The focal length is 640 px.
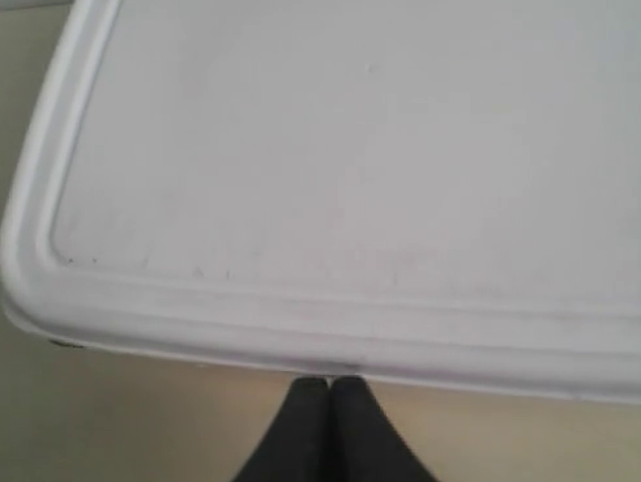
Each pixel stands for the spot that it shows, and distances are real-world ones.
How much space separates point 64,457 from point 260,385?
7.3 centimetres

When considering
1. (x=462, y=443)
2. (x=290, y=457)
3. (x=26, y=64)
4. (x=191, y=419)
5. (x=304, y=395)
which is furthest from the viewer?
(x=26, y=64)

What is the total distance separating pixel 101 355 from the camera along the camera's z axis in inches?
8.75

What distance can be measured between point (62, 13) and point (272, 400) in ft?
0.722

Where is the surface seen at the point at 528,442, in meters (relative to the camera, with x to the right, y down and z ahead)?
(0.052, 0.051, 0.162)

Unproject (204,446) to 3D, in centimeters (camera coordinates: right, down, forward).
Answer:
(-3.5, 6.1, 19.3)

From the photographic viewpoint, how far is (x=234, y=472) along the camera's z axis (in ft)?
0.619

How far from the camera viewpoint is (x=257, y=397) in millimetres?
193

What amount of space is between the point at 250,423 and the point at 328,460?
102 millimetres

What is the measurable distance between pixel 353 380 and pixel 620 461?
8.1 cm

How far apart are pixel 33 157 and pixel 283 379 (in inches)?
3.63

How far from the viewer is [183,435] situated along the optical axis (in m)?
0.198

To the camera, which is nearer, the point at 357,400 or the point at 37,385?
the point at 357,400

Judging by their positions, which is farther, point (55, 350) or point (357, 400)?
point (55, 350)

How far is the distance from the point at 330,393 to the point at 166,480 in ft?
0.363

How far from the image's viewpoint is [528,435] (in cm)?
16.3

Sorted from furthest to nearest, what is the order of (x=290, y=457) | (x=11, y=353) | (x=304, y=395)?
(x=11, y=353), (x=304, y=395), (x=290, y=457)

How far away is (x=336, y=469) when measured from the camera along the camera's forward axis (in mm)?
96

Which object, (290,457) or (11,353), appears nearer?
(290,457)

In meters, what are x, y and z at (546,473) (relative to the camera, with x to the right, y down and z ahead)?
(0.055, 0.057, 0.158)

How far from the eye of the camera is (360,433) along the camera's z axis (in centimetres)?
9.4

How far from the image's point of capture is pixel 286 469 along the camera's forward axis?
0.083 meters

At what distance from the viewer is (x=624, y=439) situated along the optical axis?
0.511ft
